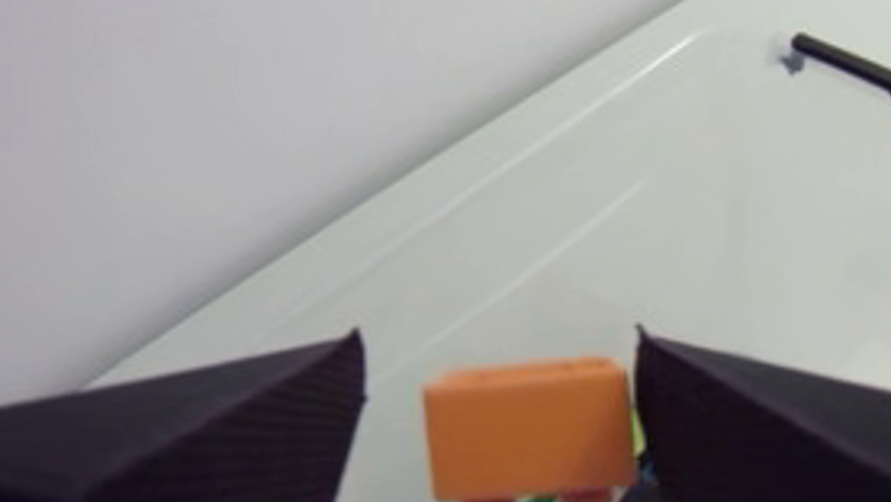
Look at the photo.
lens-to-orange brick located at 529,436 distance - 10 cm
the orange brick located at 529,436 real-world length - 3 cm
